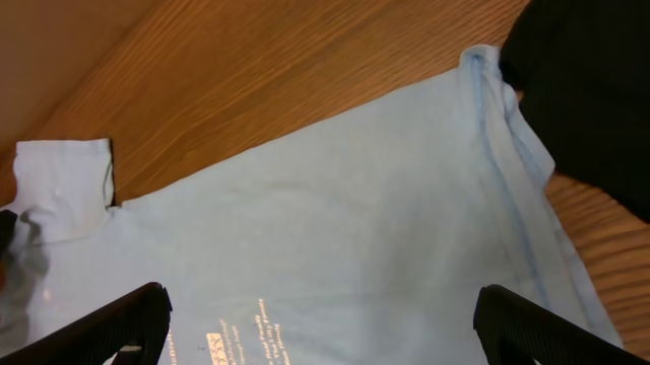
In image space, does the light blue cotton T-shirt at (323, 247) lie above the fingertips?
yes
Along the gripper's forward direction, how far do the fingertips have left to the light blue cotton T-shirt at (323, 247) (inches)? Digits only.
6.0
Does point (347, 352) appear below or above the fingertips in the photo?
below
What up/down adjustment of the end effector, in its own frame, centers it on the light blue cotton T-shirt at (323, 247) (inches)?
down by 3.6
